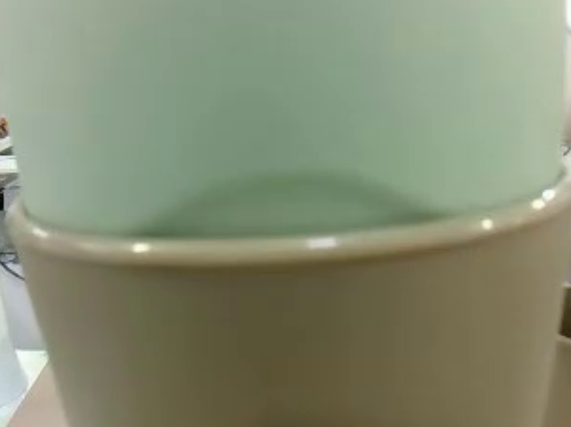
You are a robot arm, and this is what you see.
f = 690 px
- the spot at pixel <249, 251> depth (mm): 61
- the spot at pixel <370, 321> depth (mm): 62
- the spot at pixel <441, 276> depth (mm): 63
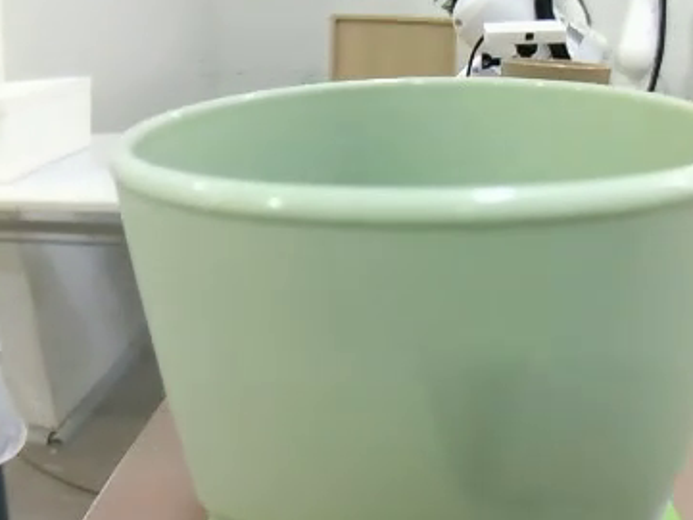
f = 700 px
- the spot at pixel <233, 444> depth (mm): 70
- the spot at pixel <350, 2> depth (mm): 3374
- the spot at pixel <171, 459> depth (mm): 378
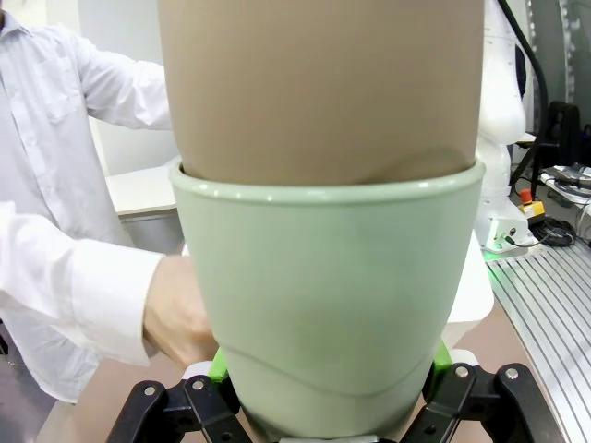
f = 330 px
- the spot at pixel <199, 375> depth (mm): 101
- the spot at pixel <237, 315> depth (mm): 71
- the spot at pixel <317, 301> depth (mm): 62
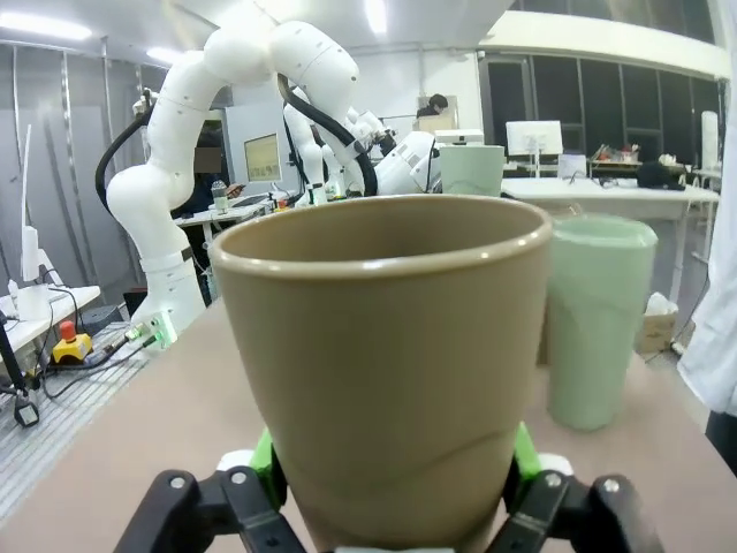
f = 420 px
- the spot at pixel <425, 446> depth (mm): 69
- the spot at pixel <651, 152> depth (mm): 5330
- the spot at pixel <475, 476> depth (mm): 77
